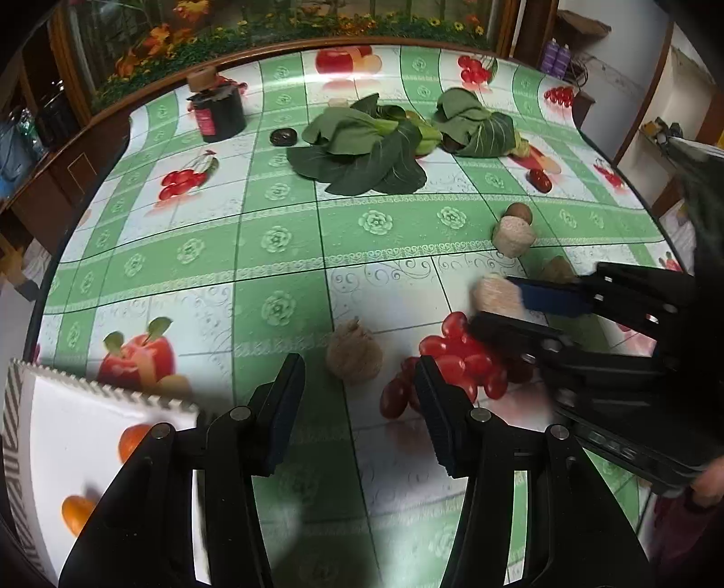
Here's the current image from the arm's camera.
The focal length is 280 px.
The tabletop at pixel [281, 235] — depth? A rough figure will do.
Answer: 18 cm
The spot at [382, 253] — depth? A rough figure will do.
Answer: 18 cm
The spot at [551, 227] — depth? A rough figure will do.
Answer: 20 cm
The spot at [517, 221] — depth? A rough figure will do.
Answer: 17 cm
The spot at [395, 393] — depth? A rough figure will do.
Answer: 13 cm
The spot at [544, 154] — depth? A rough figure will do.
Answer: 27 cm
